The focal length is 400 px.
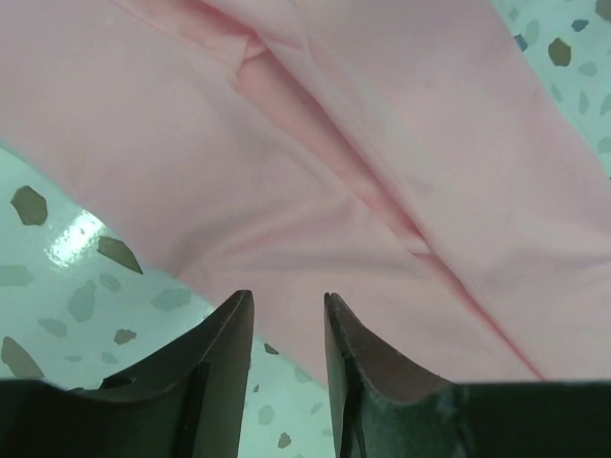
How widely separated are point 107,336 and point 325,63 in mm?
182

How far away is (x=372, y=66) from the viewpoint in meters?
0.215

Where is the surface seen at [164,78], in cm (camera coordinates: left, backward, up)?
(6.7, -19.1, 7.2)

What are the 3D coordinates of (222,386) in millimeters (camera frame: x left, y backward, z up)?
(19, -90, -36)

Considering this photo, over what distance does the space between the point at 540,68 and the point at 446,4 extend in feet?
0.243

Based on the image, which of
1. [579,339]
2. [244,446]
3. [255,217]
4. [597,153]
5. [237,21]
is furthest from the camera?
[579,339]

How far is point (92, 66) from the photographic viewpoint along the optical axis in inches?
7.20

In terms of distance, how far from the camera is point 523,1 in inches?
9.03

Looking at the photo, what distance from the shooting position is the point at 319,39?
0.204 m

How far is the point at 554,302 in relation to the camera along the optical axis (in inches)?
11.15

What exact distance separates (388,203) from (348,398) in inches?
6.86

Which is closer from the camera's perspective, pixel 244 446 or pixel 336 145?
pixel 336 145

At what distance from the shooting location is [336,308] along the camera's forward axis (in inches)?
4.77

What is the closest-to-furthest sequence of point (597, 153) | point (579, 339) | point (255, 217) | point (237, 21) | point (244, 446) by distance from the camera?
point (237, 21), point (255, 217), point (244, 446), point (597, 153), point (579, 339)

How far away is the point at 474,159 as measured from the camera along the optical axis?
0.795 feet

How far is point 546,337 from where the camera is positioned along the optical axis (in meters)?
0.288

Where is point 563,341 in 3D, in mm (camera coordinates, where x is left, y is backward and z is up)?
(-192, -294, -84)

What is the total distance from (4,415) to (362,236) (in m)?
0.211

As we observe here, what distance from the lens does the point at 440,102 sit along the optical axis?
229mm

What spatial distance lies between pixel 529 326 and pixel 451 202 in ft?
0.385

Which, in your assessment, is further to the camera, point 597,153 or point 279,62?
point 597,153

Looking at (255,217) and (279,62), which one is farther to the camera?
(255,217)

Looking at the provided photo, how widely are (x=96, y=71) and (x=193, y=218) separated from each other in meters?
0.081
